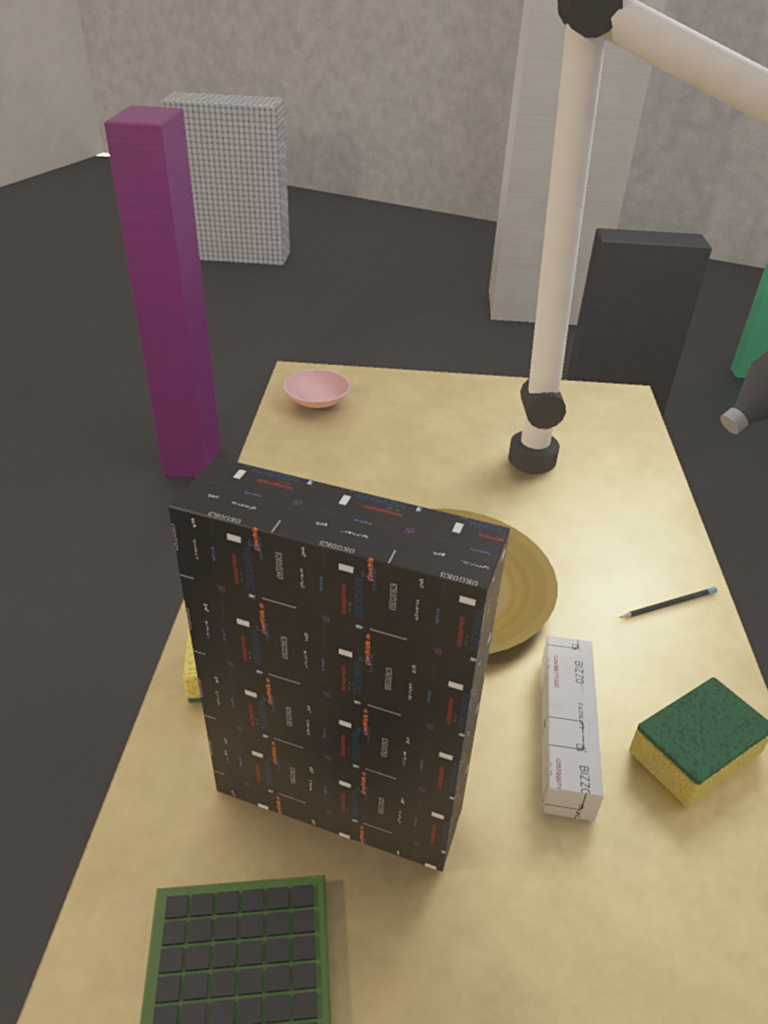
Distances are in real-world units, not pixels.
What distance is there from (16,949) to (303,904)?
0.958 m

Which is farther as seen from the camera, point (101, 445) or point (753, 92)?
point (101, 445)

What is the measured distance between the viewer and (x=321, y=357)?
293.7cm

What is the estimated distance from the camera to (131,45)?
179.33 inches

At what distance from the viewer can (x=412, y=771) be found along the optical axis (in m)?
0.571

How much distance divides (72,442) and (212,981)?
2133mm

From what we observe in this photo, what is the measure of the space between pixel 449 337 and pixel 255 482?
8.849 ft

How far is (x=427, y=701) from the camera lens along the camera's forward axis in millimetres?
520

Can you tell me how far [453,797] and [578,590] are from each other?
39.4 centimetres

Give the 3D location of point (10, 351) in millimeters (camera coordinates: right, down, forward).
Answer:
(-1369, -588, 2891)

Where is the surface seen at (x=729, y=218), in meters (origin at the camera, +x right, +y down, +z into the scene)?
(1.652, -1.403, 3.771)

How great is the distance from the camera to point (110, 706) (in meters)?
1.662

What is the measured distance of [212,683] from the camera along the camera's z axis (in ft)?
1.946

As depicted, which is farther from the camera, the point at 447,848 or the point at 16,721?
the point at 16,721

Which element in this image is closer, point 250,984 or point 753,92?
point 250,984

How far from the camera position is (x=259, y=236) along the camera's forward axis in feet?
11.703

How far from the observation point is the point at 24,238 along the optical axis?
3.802 meters

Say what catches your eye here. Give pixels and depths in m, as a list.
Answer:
- box (338,650): 0.520 m
- pencil (670,602): 0.886 m
